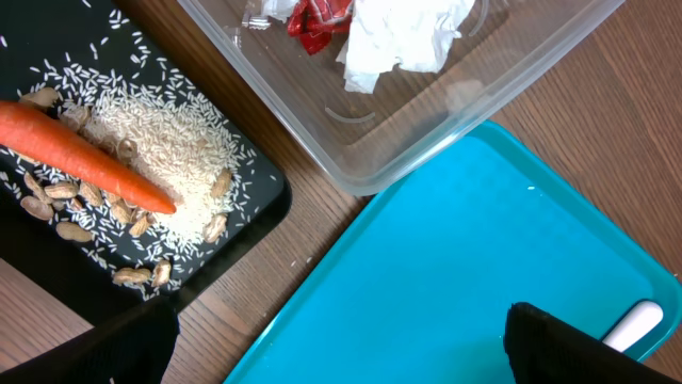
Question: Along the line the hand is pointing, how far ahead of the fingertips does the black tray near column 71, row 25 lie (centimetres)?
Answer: Roughly 19.3 centimetres ahead of the tips.

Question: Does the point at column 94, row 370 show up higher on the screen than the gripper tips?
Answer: No.

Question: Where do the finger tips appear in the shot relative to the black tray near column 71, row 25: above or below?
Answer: The finger tips appear below the black tray near column 71, row 25 in the shot.

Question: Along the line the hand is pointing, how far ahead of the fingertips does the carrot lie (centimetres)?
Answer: Roughly 14.9 centimetres ahead of the tips.

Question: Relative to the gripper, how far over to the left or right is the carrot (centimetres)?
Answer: Approximately 20.2 centimetres left.

